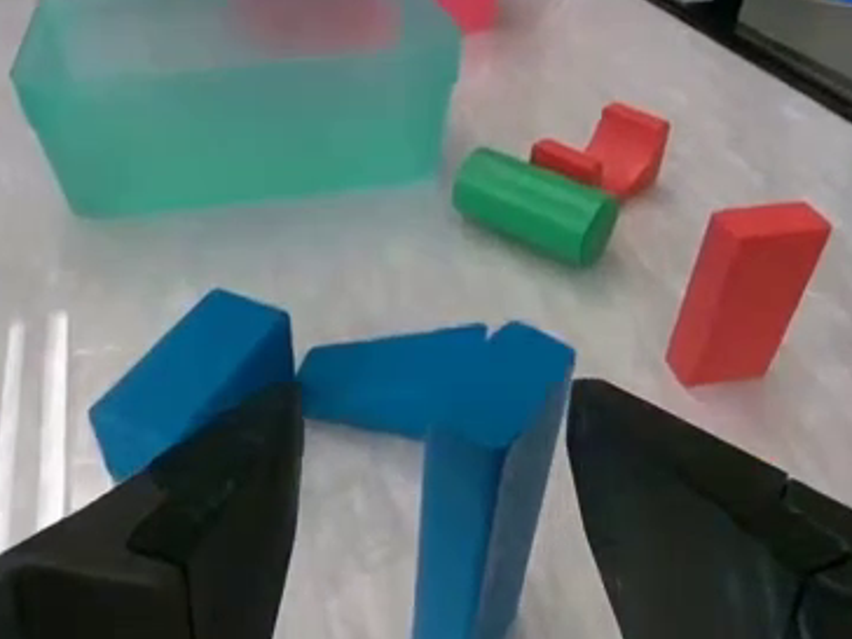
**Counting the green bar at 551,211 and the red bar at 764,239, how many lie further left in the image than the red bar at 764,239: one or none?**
one

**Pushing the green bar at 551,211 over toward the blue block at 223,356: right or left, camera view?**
left

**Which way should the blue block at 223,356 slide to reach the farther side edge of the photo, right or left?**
right

